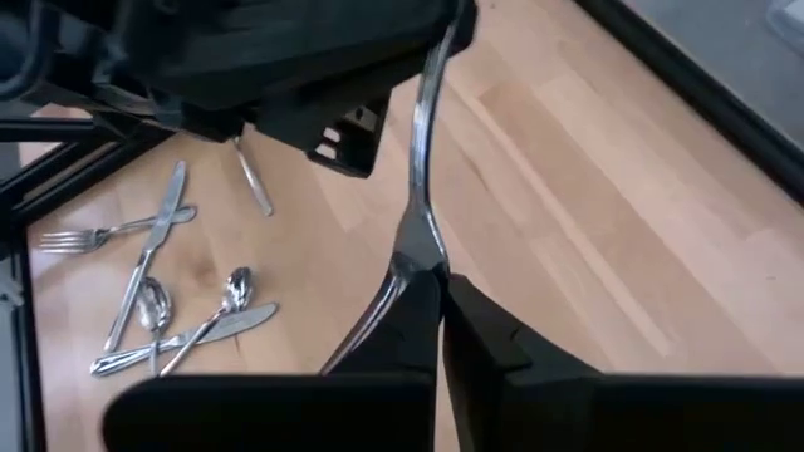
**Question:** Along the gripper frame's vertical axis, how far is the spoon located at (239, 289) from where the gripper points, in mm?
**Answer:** down by 151 mm

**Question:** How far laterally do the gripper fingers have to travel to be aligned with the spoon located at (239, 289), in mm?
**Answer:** left by 175 mm

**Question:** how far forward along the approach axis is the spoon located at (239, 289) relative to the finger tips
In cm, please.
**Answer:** 26.8 cm

